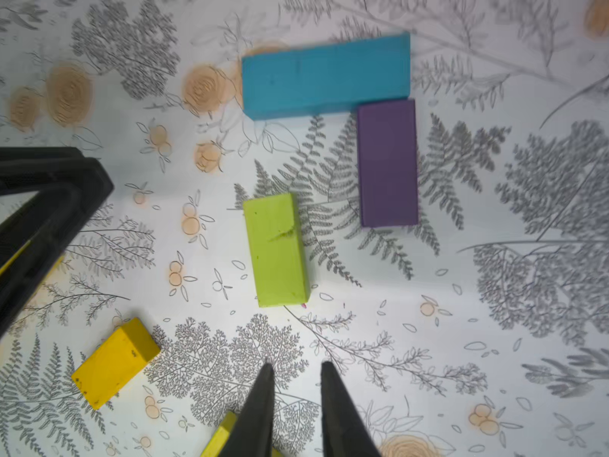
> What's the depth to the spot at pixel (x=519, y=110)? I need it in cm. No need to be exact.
14 cm.
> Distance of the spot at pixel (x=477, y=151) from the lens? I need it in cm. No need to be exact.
15 cm.
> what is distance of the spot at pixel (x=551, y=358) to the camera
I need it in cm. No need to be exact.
15 cm.
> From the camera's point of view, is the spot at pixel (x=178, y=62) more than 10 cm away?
Yes.
